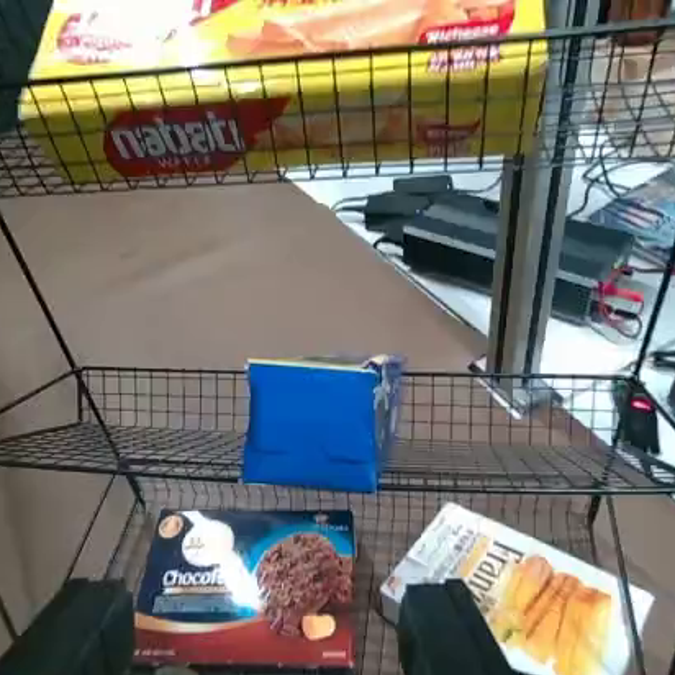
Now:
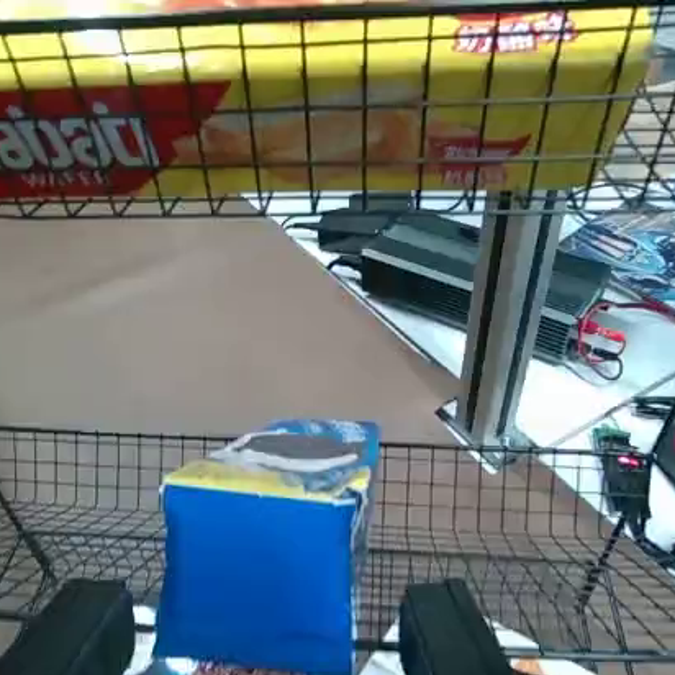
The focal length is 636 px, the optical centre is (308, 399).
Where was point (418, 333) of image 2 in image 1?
[455, 301]
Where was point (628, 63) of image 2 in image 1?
[531, 74]
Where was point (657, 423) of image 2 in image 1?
[672, 374]
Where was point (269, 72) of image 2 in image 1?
[314, 90]
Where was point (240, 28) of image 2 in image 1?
[296, 64]
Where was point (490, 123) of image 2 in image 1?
[452, 114]
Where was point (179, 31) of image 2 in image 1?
[260, 68]
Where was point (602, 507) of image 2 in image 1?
[615, 443]
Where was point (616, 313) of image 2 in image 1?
[640, 278]
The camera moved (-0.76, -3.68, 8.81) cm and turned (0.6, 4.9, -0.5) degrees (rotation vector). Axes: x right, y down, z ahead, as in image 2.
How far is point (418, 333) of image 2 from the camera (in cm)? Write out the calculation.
Same point in image 1: (455, 301)
Lens distortion: small
Corrected for the turn = (455, 301) rotated by (-0.6, -4.9, 0.5) degrees = (399, 310)
Parallax in y = 310 - 333 = -23 px
Pixels from centre = 310 - 399 = -89 px
Depth = (focal length * move down - pixels from centre * move ahead) / parallax = (636 * (-3.68) - (-89) * 8.81) / (-23) = (-2340.48 - (-784.09)) / (-23) = -1556.39 / (-23) = 67.7 cm
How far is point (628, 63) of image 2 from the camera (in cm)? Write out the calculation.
Same point in image 1: (531, 74)
Lens distortion: small
Corrected for the turn = (531, 74) rotated by (-0.6, -4.9, 0.5) degrees = (473, 92)
Parallax in x = 473 - 628 = -155 px
Pixels from centre = 473 - 308 = 165 px
Depth = (focal length * move right - pixels from centre * move ahead) / parallax = (636 * (-0.76) - 165 * 8.81) / (-155) = (-483.36 - 1453.65) / (-155) = -1937.01 / (-155) = 12.5 cm
